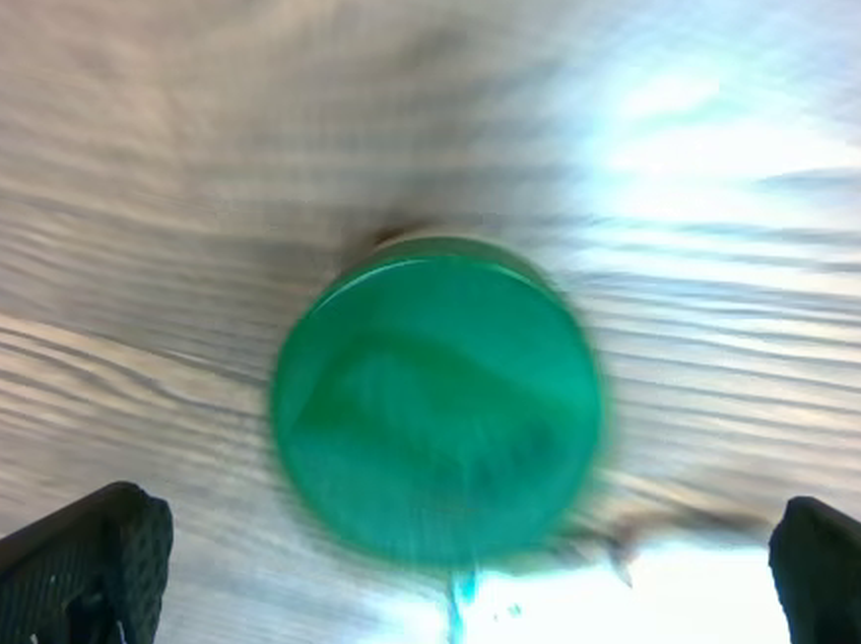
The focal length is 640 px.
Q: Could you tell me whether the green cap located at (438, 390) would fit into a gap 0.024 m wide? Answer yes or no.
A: no
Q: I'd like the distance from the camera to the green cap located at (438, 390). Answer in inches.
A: Roughly 4.5 in from the viewpoint.
